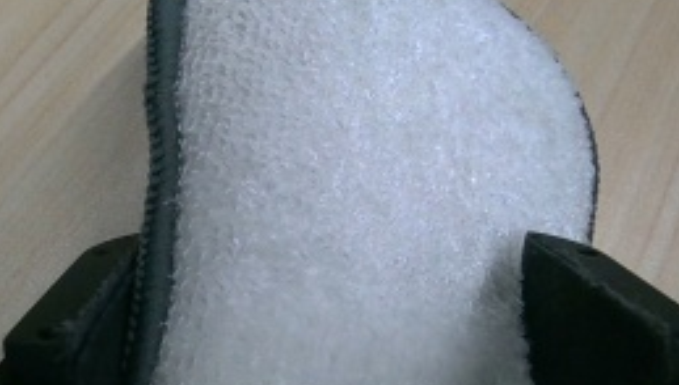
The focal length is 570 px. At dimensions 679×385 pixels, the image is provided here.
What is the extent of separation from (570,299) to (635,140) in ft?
0.255

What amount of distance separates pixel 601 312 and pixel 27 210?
0.104 m

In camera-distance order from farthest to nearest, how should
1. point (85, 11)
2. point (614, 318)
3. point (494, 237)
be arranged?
point (85, 11)
point (494, 237)
point (614, 318)

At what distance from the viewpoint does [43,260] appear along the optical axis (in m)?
0.106

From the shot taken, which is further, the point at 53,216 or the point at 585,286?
the point at 53,216

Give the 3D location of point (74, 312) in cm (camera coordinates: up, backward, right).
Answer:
(-1.5, -6.5, -3.2)

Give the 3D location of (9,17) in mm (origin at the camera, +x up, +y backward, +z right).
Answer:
(41, -126, -76)

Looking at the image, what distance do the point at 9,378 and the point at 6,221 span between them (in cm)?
5.8

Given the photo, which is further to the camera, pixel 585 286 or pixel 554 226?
pixel 554 226

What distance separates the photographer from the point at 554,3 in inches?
6.26

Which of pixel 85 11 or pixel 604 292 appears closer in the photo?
pixel 604 292

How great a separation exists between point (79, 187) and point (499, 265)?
0.274 ft

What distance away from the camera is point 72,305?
67mm

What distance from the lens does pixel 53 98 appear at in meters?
0.120

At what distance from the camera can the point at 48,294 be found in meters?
0.070

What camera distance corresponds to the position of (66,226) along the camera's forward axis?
0.361 ft

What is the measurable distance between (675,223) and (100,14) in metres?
0.143

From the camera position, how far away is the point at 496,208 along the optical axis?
10.2cm

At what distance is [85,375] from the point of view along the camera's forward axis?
0.203 feet

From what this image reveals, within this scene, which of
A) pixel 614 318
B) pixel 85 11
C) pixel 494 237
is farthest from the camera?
pixel 85 11

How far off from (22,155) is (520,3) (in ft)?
0.420

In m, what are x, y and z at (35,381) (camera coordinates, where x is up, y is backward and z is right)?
(-0.021, -0.060, -0.034)

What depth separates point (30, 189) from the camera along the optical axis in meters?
0.111
